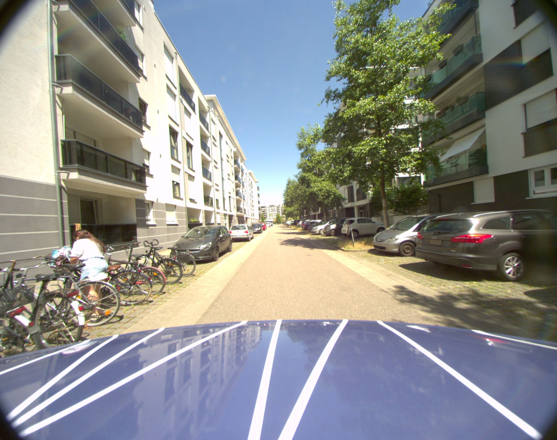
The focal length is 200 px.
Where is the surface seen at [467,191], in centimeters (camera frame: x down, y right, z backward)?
(-173, 1068, -1112)

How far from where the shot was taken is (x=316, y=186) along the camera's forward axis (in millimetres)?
20383

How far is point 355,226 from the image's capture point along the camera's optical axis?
1429 cm

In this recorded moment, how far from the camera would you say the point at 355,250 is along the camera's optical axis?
31.3 ft

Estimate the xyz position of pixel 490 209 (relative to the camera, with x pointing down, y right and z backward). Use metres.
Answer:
(-0.66, 10.80, -10.00)

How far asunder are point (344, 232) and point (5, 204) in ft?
51.9

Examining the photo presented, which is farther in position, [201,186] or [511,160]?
[201,186]

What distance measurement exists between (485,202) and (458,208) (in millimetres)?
1482

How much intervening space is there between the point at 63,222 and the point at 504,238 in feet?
40.1

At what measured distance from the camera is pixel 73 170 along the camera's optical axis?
6.46 metres

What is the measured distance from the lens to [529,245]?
411 centimetres

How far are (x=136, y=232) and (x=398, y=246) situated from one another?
38.9 feet

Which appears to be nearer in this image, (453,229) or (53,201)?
(453,229)

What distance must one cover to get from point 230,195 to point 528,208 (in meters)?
29.1

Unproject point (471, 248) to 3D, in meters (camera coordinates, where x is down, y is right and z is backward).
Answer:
(0.57, 4.08, -4.17)

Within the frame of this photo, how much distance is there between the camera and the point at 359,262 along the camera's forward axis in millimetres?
7378

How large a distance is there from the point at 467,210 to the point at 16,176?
62.3ft

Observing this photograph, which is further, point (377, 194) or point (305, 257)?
point (377, 194)

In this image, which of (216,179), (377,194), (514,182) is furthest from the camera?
(216,179)

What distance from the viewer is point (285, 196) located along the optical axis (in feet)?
186

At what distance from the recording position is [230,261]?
28.3 feet

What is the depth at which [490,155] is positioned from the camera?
9.77 m

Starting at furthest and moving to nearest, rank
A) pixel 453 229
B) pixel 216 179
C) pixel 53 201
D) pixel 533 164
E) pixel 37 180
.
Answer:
pixel 216 179
pixel 533 164
pixel 53 201
pixel 37 180
pixel 453 229
